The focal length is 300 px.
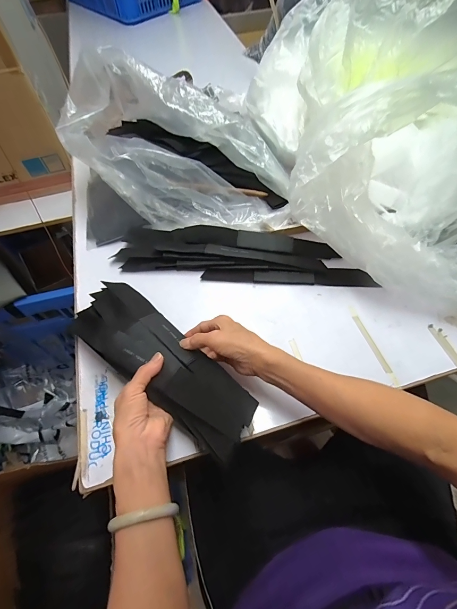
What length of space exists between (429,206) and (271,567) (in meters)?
0.606

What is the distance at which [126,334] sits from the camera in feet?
1.352

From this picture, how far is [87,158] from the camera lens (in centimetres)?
53.0

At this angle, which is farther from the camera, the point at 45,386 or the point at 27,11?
the point at 45,386

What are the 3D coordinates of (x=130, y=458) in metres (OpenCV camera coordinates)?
(-0.100, 0.159, 0.310)

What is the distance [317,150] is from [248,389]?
1.144 feet

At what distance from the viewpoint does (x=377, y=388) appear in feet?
1.074

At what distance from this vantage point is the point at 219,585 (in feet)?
1.351

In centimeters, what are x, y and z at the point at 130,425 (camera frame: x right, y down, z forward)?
(-10.7, 13.2, 32.9)

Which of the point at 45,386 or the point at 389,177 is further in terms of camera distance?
the point at 45,386

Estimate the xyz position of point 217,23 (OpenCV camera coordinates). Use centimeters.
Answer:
(-4.4, -107.9, 115.6)

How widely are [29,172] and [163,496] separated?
0.788 m

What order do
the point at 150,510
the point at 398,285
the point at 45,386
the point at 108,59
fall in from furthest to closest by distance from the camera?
the point at 45,386 → the point at 108,59 → the point at 398,285 → the point at 150,510

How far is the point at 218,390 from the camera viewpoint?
37.7 cm

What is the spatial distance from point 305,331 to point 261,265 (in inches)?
5.44

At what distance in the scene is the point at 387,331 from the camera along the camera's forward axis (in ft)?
1.570

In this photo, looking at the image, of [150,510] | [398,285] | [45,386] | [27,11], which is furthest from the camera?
[45,386]

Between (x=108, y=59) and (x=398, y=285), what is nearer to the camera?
(x=398, y=285)

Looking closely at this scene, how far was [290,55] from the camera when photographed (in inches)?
22.32

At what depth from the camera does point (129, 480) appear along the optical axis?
0.304 metres

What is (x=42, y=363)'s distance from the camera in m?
1.082

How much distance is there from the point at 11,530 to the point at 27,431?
28.6cm

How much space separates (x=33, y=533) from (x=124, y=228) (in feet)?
2.830
